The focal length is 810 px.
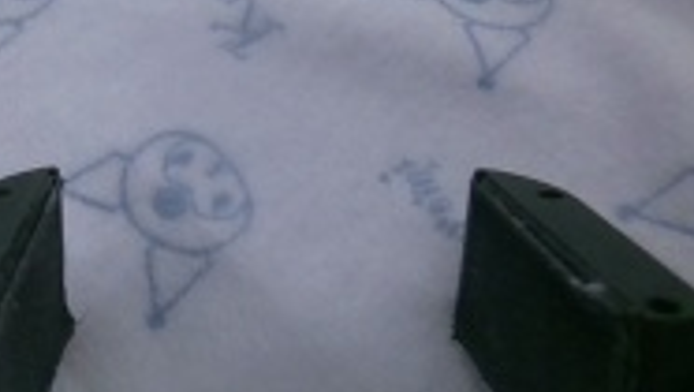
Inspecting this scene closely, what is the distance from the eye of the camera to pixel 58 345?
3.54 inches

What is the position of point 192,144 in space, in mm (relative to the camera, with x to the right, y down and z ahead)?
(-23, -8, 115)

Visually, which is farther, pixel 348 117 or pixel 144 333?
pixel 348 117

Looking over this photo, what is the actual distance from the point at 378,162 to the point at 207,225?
0.027 metres

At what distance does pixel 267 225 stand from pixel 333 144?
0.017m

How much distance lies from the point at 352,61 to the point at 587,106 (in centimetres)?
3.5

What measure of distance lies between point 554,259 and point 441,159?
1.56 inches

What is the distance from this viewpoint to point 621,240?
0.284 feet

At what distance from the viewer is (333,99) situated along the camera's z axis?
4.84 inches

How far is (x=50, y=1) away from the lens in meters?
0.130

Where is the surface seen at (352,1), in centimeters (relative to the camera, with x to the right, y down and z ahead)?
(0.0, -3.1, 13.1)

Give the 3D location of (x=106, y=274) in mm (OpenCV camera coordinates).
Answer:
(-32, 10, 105)

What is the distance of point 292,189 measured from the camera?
0.373ft

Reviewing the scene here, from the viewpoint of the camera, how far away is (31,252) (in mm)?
77

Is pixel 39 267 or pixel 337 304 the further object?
pixel 337 304

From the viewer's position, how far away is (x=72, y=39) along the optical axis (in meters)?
0.127

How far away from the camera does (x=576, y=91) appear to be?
0.425ft

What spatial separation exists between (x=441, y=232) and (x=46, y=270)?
5.4 centimetres

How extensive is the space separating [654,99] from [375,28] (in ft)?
0.136

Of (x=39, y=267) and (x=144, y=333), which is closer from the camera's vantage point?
(x=39, y=267)

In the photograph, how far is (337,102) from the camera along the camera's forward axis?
123 mm

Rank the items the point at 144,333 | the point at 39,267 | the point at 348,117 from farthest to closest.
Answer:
the point at 348,117
the point at 144,333
the point at 39,267

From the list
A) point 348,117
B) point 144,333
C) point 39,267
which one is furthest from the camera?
point 348,117
